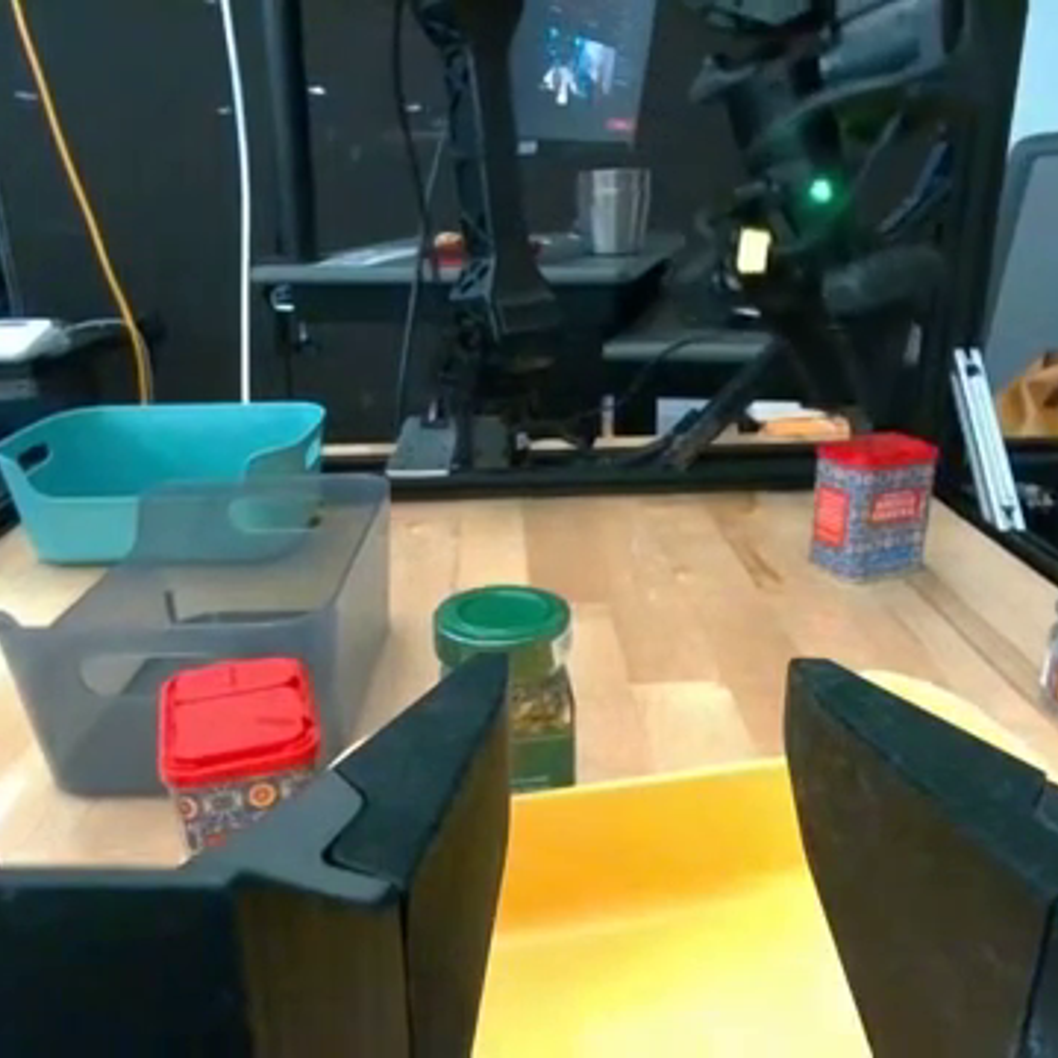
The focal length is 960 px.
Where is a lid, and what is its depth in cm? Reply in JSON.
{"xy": [242, 730], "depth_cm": 30.3}
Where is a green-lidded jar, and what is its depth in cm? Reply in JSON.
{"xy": [504, 618], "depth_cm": 32.0}
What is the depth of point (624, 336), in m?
1.260
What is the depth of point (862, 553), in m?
0.611
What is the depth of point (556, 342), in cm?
74.6
